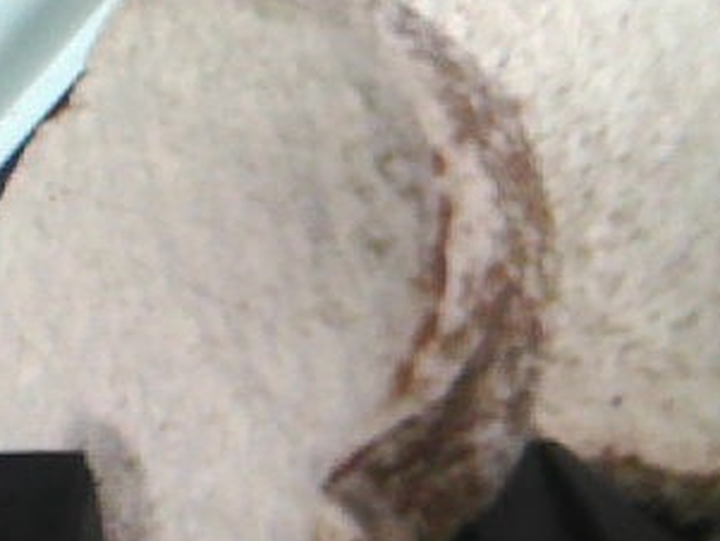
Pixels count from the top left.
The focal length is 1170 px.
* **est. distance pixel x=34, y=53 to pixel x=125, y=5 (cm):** 9.9
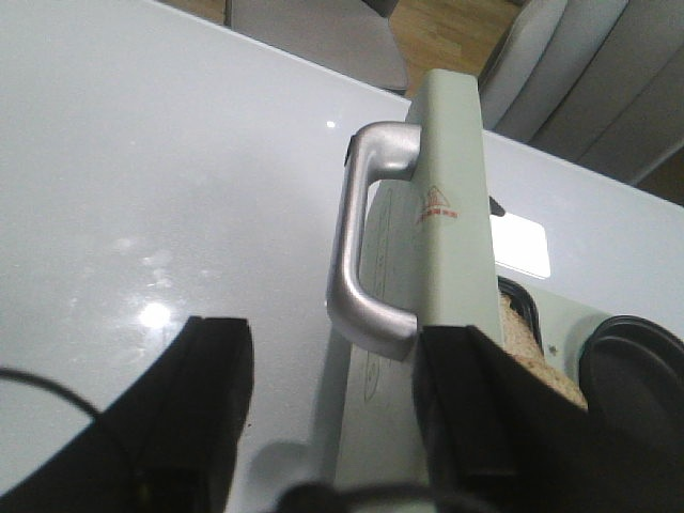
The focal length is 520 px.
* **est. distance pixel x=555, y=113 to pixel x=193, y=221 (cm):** 102.9
